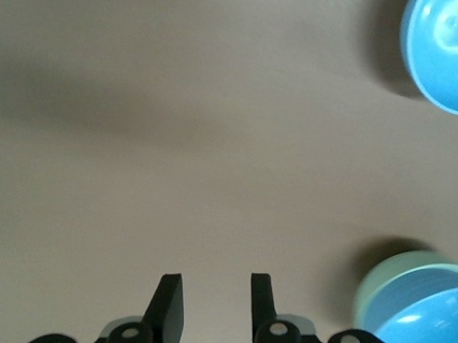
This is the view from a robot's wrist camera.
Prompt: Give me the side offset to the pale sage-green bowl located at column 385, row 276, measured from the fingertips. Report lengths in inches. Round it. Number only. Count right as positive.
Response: 6

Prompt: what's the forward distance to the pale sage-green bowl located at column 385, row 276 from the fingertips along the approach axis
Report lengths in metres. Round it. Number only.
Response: 0.23

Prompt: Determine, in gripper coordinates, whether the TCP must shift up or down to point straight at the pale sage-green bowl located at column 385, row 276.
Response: down

